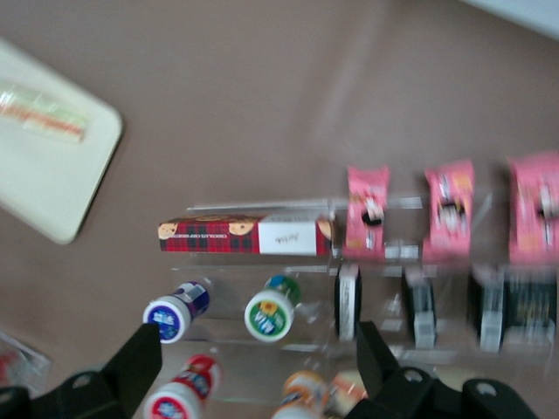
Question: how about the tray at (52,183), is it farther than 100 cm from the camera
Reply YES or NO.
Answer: NO

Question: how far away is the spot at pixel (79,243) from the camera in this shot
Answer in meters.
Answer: 0.620 m

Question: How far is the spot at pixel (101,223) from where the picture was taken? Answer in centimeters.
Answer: 60.7 cm

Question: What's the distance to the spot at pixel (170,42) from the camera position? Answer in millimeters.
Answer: 554 mm

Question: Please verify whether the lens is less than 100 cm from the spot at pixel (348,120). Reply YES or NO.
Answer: YES

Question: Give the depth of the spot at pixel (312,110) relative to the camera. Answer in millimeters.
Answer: 518 mm

